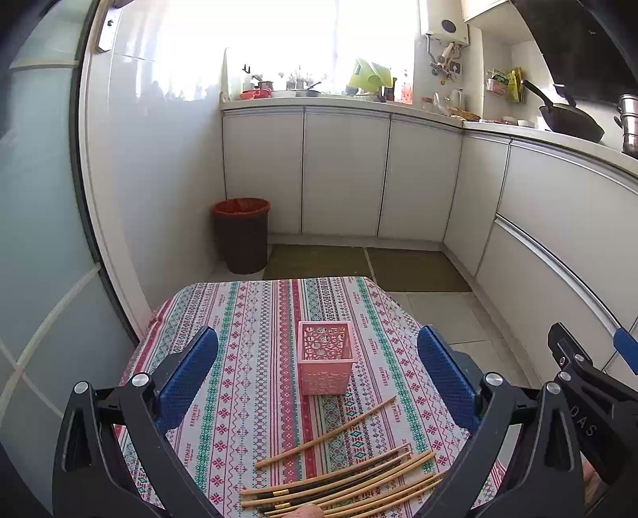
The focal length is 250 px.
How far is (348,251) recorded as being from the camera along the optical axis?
1.323 meters

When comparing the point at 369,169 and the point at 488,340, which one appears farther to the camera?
the point at 369,169

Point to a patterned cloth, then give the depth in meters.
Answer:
(247,359), 0.408 meters

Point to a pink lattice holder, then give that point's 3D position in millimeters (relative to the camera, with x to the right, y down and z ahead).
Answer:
[325,361], at (8, 130, 299)

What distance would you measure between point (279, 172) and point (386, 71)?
0.930 meters

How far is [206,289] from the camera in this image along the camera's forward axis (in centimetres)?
57.1

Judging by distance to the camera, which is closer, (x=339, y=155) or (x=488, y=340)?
(x=488, y=340)

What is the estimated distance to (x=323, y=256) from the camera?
4.153 feet

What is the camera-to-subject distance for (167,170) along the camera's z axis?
0.649m

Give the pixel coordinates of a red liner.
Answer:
(242, 207)

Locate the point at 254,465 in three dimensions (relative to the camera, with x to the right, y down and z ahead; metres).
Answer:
(-0.088, 0.276, 0.237)

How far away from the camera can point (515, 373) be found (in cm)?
60.3

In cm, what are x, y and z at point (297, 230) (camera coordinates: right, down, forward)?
(-11.5, -16.0, 130.4)

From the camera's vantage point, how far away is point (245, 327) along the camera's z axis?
0.475 metres

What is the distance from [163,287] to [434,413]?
0.807 meters

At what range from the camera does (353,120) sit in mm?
1006

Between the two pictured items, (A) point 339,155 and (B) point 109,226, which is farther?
(A) point 339,155

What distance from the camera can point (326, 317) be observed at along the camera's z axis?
0.511 m

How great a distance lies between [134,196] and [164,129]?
24.9 centimetres

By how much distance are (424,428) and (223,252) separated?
41.24 inches
